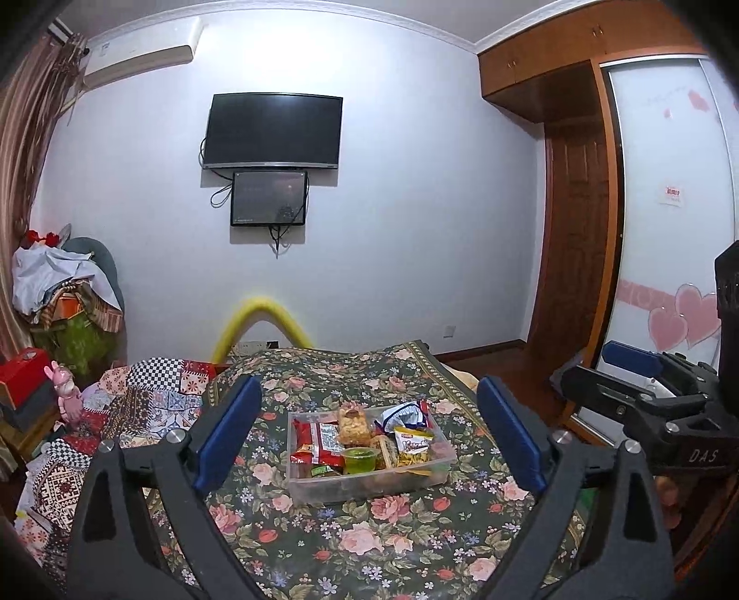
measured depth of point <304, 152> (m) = 1.32
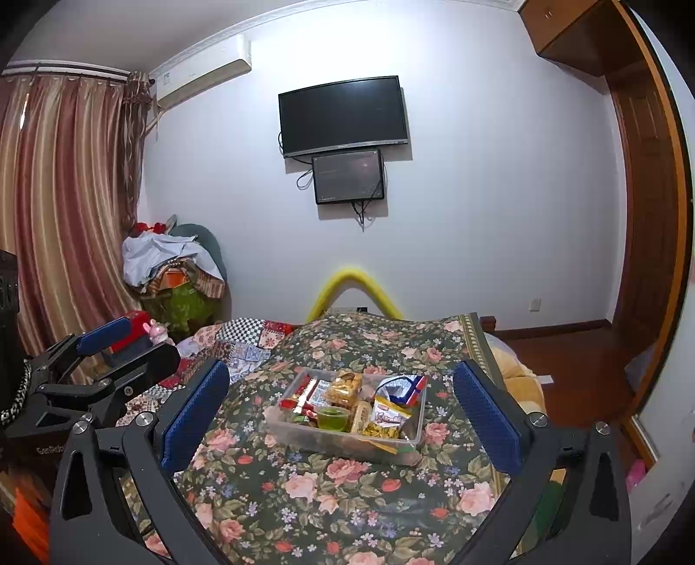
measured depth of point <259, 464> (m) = 0.39
